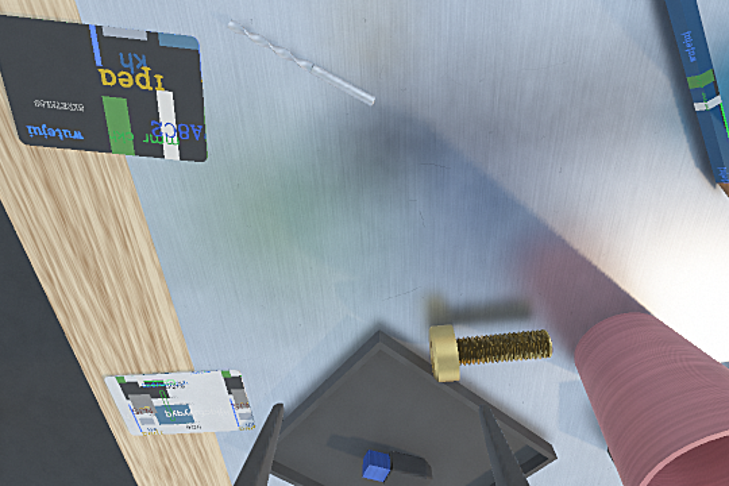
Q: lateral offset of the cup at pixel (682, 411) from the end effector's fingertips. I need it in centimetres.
12.6 cm to the right, more or less.
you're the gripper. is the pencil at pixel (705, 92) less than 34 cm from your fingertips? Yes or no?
yes
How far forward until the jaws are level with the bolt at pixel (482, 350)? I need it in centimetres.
I'd say 7.7 cm.
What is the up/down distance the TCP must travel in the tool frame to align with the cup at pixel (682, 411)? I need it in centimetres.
Around 2.6 cm down, I think.
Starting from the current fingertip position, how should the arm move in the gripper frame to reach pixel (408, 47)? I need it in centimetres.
1.1 cm to the right, 11.1 cm up and 8.9 cm forward, gripper frame.
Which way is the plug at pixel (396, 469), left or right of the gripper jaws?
I'd say right.
